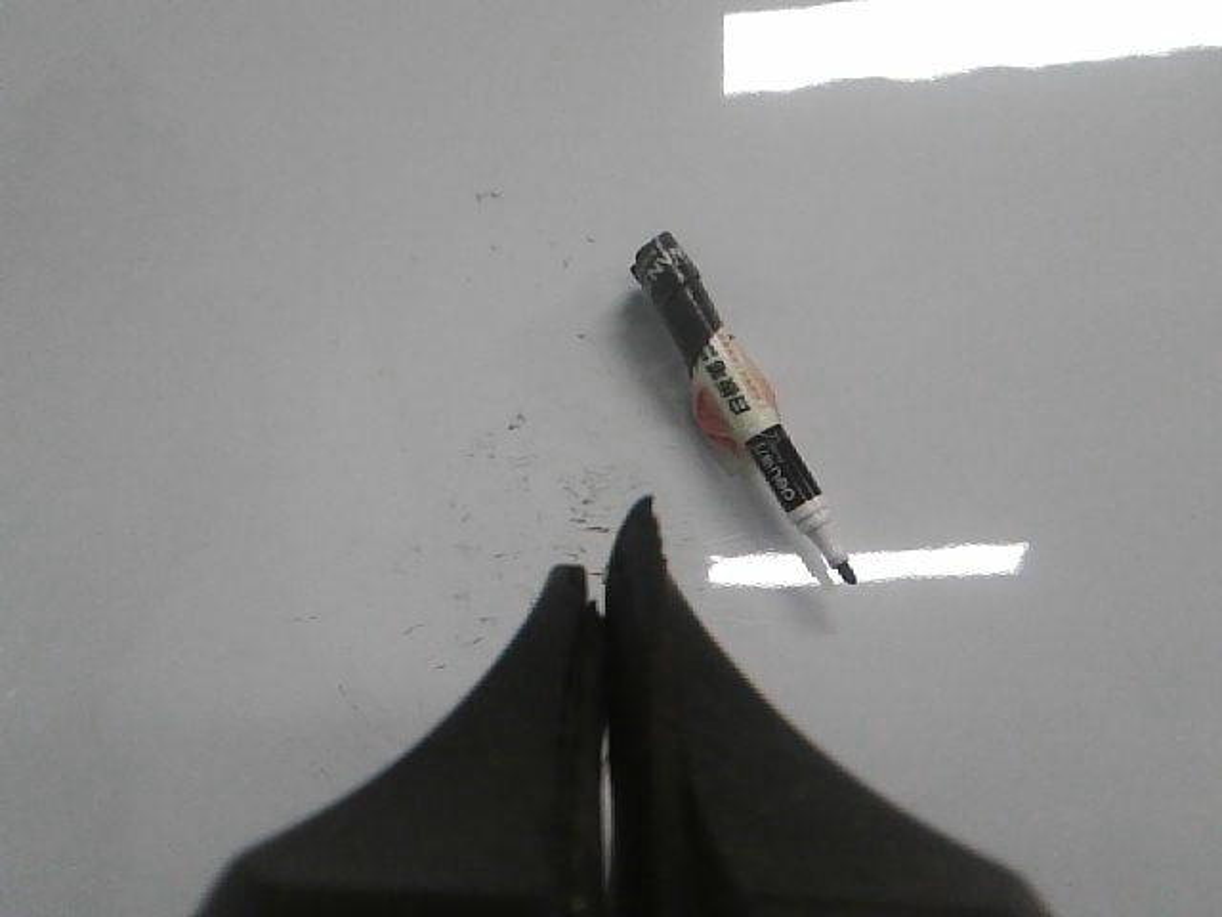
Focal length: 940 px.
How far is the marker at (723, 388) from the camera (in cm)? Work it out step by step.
True size ~ 13.7 cm
Endpoints: (637, 250), (844, 581)
Size in pixels = sqrt((844 - 637)**2 + (581 - 250)**2) = 390 px
Depth = focal length * true size / size in pixels = 940 * 13.7 / 390 = 33.0 cm
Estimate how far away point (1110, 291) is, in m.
0.353
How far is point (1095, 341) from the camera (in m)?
0.349
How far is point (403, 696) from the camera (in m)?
0.329
